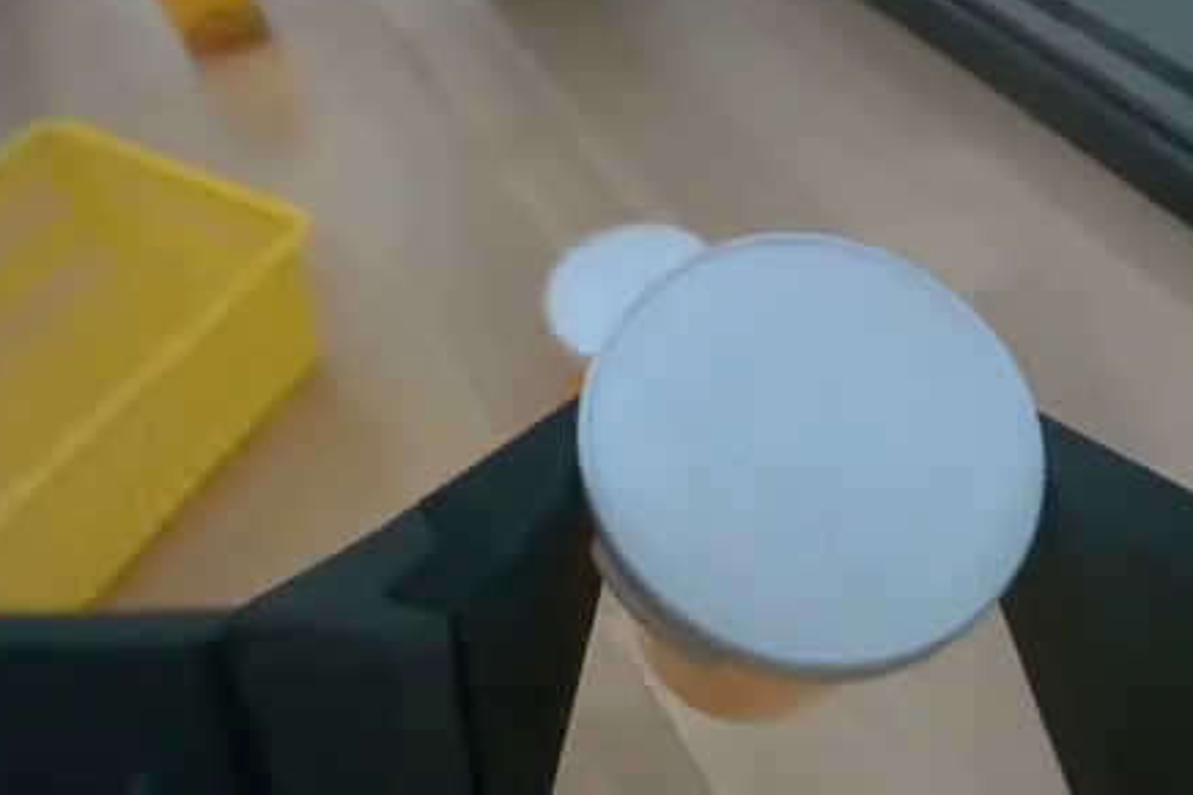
Query: Robot gripper fingers open to 30 mm: is the white cap at <810, 450> too wide to fit between them? Yes or no?
Result: yes
Query: Which way must the white cap at <810, 450> move to reach the basket at <72, 316>, left or right?
Result: left
Query: Suppose the basket at <72, 316> doesn't move. Would the white cap at <810, 450> have to travel farther from the camera or closer to the camera to reach it?
Result: farther
